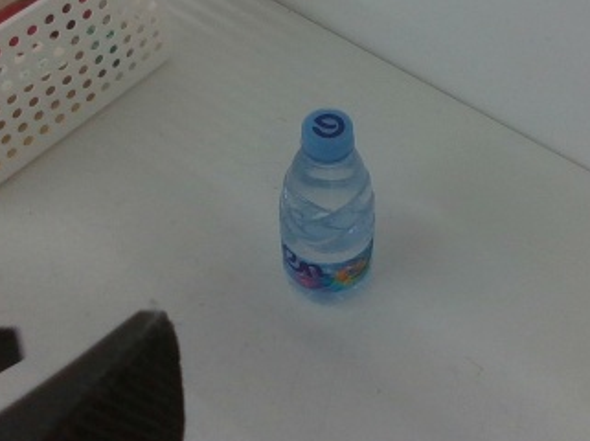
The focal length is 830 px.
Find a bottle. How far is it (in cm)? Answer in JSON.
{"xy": [326, 199], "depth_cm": 51.4}
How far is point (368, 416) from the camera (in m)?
0.552
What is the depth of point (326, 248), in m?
0.544
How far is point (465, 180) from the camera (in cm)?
69.6
